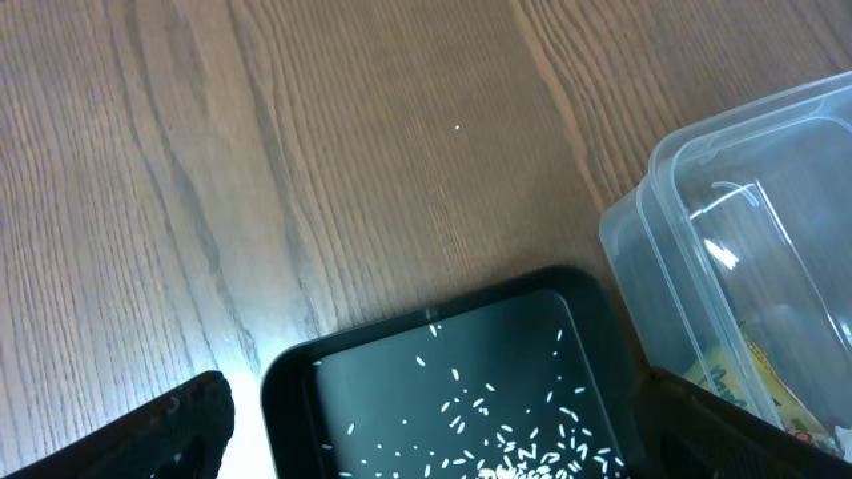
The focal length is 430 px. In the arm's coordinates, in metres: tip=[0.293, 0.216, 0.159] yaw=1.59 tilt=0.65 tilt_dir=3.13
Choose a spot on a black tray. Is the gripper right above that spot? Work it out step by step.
Black tray: pixel (350, 379)
Where the gripper would land: (420, 352)
Error right in the image: about -0.040 m
Error up in the image: about -0.016 m
Image right, in the arm's axes = (cos(yaw), sin(yaw)) = (cos(1.59), sin(1.59)) = (-0.019, 1.000)
Image up, in the arm's axes = (-sin(yaw), cos(yaw)) = (-1.000, -0.019)
Move = error right * image right + error up * image up = -0.040 * (-0.019, 1.000) + (-0.016) * (-1.000, -0.019) = (0.017, -0.040) m
Target = tip + move = (0.293, 0.216) + (0.017, -0.040) = (0.310, 0.176) m
Distance to move = sqrt(0.017^2 + (-0.040)^2) = 0.043 m
Lined up (within 0.02 m)? 0.043 >= 0.02, so no
